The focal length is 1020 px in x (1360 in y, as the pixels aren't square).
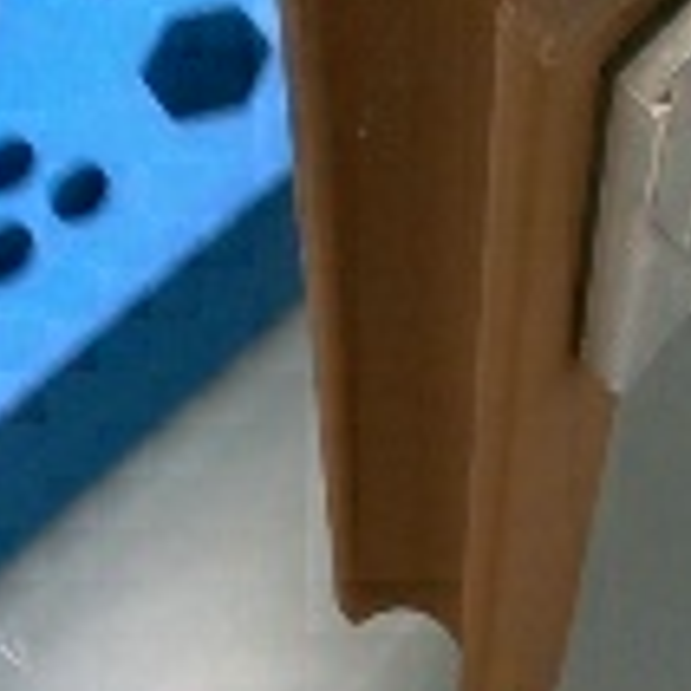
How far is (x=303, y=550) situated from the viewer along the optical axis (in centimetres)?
32.2

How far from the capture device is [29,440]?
0.306 metres

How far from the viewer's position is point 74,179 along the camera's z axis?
0.331 m

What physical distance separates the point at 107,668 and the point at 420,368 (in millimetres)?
170

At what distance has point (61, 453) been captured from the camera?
319mm

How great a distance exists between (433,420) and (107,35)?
0.211 metres

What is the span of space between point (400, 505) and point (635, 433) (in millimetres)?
149

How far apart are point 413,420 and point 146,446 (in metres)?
0.172

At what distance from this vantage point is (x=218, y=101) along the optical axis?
38.2cm

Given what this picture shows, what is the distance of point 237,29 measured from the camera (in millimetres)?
361

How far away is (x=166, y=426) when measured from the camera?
1.133ft

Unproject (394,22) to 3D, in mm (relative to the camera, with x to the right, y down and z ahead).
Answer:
(7, -32, 137)

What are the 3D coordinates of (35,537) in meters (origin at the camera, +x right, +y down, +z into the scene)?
(-0.097, 0.046, 0.332)

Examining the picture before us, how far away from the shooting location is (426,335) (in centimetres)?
17.5

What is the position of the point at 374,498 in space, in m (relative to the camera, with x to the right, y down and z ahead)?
(0.006, 0.023, 0.207)

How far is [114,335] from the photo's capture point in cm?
30.8

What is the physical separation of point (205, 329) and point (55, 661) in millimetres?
89
